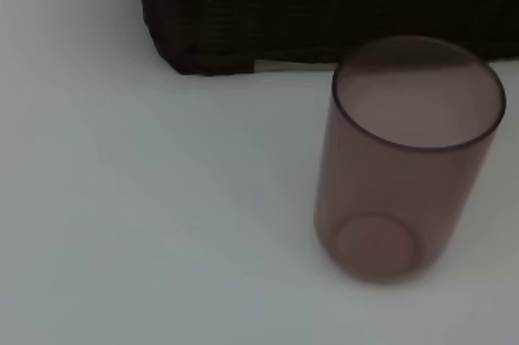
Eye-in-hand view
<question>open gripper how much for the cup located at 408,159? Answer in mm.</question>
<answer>66mm.</answer>
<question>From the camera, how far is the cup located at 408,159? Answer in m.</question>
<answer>0.375m.</answer>
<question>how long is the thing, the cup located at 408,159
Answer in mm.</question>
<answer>111mm.</answer>
